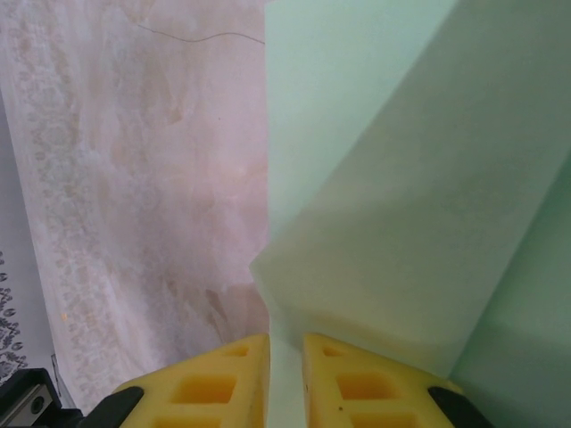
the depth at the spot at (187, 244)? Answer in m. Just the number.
0.140
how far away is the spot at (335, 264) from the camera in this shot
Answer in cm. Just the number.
8.4
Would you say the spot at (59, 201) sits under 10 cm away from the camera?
no
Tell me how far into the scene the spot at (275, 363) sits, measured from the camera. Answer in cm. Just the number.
10.9
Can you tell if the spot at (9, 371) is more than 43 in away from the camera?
no
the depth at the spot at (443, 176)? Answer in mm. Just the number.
62
